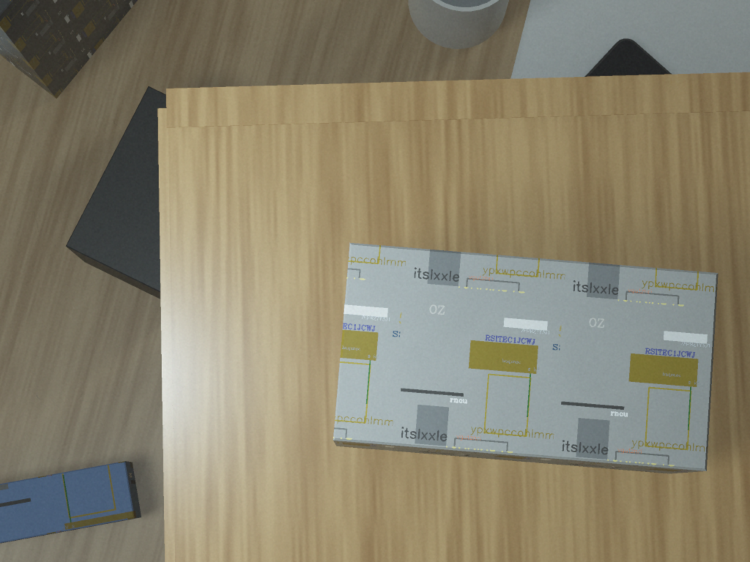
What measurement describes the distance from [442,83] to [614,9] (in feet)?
2.235

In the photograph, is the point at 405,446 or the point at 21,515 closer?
the point at 405,446

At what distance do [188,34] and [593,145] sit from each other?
0.699 metres

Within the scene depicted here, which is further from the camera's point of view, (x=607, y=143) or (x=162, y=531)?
(x=162, y=531)

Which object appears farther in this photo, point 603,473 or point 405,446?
point 603,473

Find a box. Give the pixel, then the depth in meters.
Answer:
[526, 359], 0.609 meters

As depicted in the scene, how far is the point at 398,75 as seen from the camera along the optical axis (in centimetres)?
133.8

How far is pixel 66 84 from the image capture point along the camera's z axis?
1.330 meters

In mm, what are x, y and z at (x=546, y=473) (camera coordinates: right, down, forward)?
(67, 76, 680)

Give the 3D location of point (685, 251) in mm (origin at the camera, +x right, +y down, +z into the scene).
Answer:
(123, -12, 691)

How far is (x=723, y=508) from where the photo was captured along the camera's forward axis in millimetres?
679

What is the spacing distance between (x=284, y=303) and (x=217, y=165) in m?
0.062

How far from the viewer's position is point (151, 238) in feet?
4.045

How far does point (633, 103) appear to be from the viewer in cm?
69.8

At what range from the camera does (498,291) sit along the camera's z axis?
2.009 feet

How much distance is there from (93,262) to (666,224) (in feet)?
2.148

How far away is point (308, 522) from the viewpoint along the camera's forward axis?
67.7cm

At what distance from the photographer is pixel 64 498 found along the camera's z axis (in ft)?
4.122
